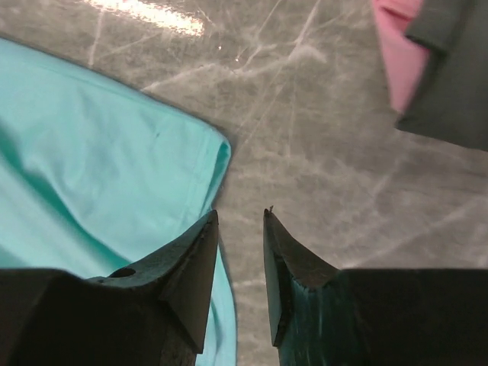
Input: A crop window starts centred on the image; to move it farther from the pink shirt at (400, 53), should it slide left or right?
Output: left
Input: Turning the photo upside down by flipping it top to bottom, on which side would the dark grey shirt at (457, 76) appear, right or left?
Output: right
